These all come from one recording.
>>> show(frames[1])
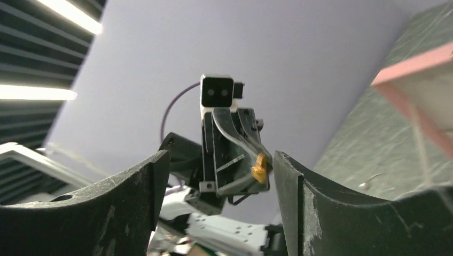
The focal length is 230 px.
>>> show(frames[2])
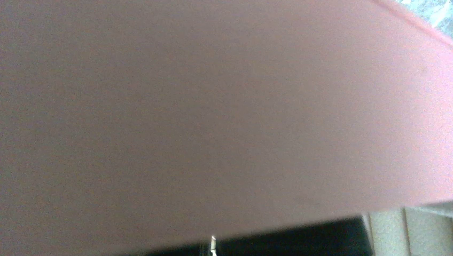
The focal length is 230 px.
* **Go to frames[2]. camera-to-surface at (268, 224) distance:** 3 cm
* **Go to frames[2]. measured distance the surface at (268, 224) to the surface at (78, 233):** 2 cm
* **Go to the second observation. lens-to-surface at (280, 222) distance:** 3 cm
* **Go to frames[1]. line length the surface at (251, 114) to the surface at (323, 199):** 21 cm
